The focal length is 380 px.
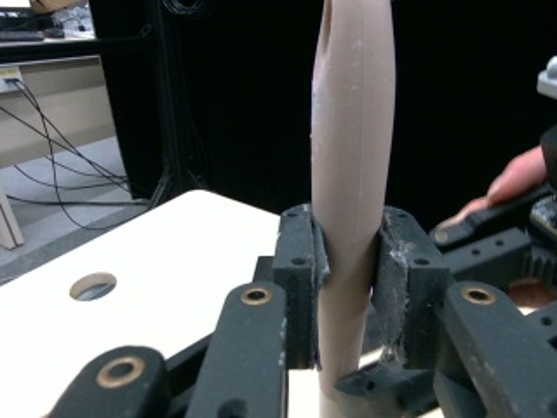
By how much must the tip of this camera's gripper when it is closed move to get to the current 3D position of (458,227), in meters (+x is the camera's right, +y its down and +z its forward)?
(0.056, 0.000, 0.042)

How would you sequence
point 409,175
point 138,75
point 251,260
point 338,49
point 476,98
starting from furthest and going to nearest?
point 138,75
point 409,175
point 476,98
point 251,260
point 338,49

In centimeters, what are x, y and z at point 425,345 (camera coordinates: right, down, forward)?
(3.2, 3.0, 7.9)

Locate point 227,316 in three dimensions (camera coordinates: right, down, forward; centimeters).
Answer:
(-0.9, 1.8, 6.6)

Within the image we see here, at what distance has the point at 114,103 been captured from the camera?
4.378 ft

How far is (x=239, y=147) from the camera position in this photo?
1.366 metres

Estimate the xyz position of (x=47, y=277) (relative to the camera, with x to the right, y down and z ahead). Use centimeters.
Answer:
(-26.6, 8.0, 46.4)

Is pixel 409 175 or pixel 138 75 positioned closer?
pixel 409 175

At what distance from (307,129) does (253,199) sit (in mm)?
391

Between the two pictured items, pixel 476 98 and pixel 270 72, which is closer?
pixel 476 98

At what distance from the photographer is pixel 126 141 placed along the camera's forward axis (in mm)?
1423

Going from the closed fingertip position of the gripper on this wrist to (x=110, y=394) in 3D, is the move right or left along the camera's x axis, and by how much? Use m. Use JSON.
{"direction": "left", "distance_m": 0.043}

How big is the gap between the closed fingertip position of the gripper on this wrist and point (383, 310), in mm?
28

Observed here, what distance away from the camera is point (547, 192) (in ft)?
0.481

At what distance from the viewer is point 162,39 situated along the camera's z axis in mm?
1246

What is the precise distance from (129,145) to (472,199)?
1.178 meters

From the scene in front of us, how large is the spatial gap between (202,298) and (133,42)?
1.028 m

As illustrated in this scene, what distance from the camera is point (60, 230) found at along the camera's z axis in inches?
66.28

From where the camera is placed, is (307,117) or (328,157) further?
(307,117)

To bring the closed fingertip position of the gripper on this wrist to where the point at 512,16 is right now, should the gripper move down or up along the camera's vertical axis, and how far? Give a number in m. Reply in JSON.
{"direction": "up", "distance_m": 0.418}

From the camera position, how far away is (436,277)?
0.075 m

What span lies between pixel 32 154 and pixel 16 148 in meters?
0.054

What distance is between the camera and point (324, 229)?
3.79 inches

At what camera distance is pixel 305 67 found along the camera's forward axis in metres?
1.078

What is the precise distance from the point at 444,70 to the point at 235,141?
74.2 centimetres

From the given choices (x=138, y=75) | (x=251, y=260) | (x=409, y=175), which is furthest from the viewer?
(x=138, y=75)

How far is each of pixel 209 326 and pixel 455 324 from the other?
1.201 ft
